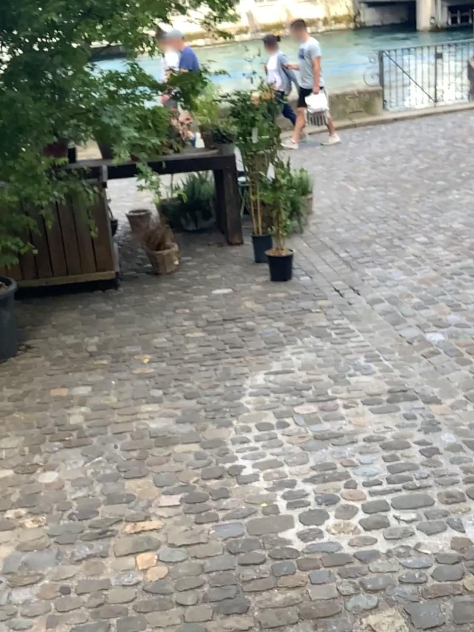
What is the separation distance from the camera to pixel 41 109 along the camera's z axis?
3999 millimetres

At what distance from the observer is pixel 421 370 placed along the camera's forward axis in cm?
393

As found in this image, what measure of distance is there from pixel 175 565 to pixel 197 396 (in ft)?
4.47

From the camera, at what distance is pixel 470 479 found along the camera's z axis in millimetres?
2929

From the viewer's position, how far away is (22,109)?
3959 millimetres

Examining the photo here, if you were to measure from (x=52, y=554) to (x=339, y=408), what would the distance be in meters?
1.49

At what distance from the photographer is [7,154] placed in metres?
4.22

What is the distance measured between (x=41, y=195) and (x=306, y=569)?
99.5 inches

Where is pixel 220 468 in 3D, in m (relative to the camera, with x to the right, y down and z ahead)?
(-0.07, 0.61, 3.17)

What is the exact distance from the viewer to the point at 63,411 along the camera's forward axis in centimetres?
381

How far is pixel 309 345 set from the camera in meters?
4.41

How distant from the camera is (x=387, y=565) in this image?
2.47 metres

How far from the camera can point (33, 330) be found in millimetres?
5024

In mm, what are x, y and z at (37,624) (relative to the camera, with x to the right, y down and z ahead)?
(-584, 903, 2316)

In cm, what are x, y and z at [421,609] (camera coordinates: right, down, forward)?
(53, 84, 225)
